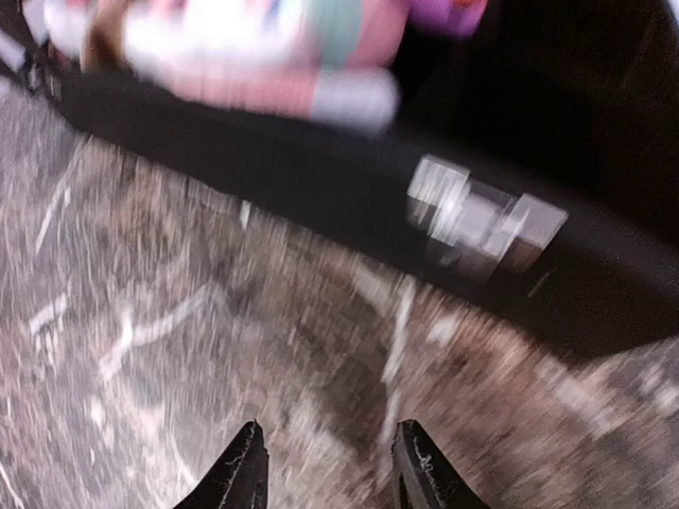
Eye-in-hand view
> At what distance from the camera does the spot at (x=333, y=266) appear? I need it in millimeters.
147
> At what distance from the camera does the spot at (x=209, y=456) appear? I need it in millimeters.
124
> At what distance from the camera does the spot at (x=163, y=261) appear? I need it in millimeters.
163
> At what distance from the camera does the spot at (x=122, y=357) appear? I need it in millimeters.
147
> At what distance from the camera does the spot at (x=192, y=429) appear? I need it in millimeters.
129
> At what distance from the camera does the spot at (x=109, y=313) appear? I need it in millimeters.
157
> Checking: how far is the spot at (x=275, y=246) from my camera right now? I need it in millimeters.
155
